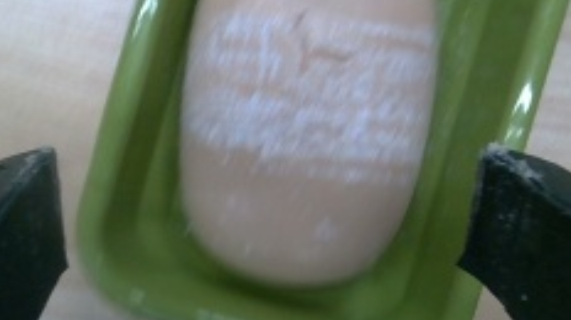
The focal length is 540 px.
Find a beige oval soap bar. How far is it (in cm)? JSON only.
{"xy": [306, 97], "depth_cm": 11.4}
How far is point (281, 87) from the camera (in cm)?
11.4
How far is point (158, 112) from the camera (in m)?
0.131
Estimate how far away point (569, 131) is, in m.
0.150
